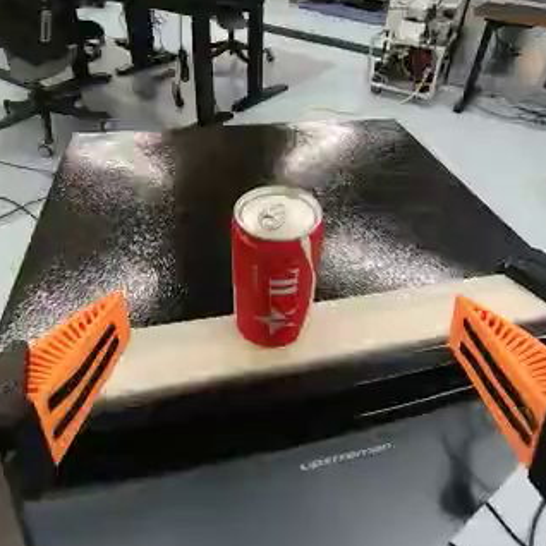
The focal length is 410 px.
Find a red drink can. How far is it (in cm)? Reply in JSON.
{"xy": [279, 270], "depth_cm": 24.5}
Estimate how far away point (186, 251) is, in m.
0.368
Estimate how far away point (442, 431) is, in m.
0.321
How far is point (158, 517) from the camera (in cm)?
29.9
